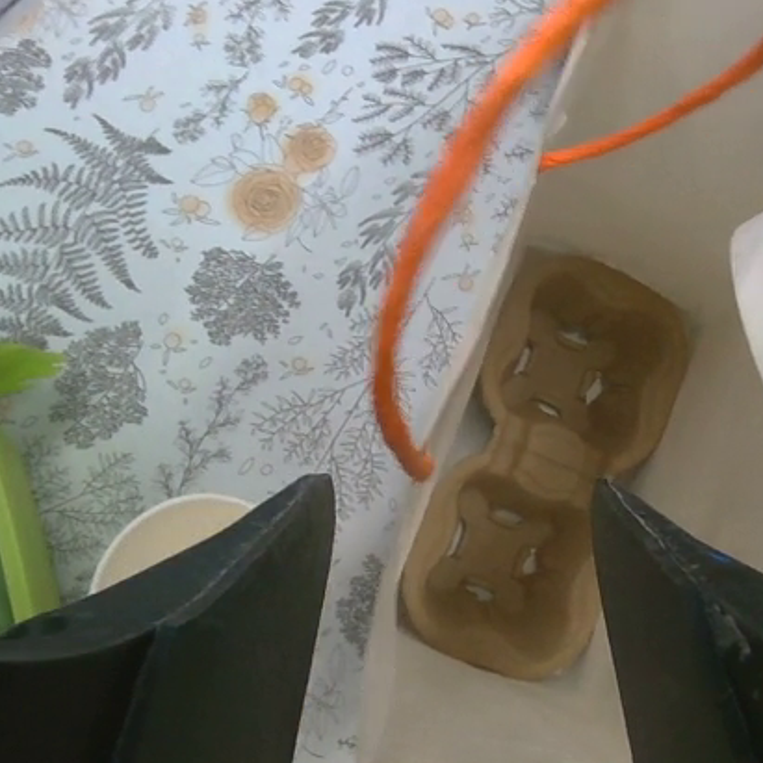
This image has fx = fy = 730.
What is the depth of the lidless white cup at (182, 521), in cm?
28.6
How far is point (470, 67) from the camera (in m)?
0.449
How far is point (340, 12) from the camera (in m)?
0.446
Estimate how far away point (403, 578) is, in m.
0.370
